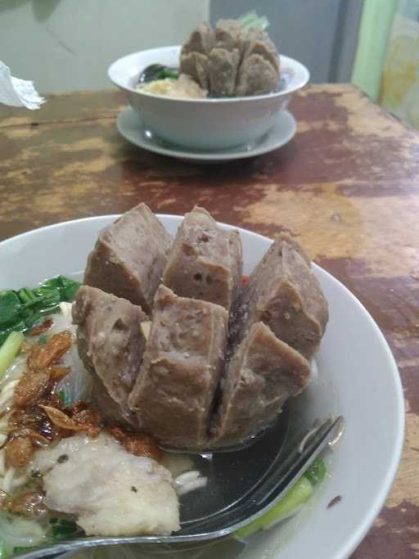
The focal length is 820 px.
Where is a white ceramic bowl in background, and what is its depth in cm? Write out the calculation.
Location: (208, 110)
Edges: (110, 78), (285, 107)
Size in pixels = sqrt((285 - 110)**2 + (107 - 78)**2) = 177 px
Physical size ~ 15.5 cm
Depth = focal length * physical size / size in pixels = 820 * 15.5 / 177 = 71.8 cm
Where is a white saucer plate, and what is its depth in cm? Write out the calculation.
Location: (164, 147)
Edges: (119, 132), (288, 141)
Size in pixels = sqrt((288 - 119)**2 + (141 - 132)**2) = 169 px
Physical size ~ 15.7 cm
Depth = focal length * physical size / size in pixels = 820 * 15.7 / 169 = 76.2 cm
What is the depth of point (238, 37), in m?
0.73
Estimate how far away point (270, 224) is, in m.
0.65
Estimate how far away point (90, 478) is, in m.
0.41
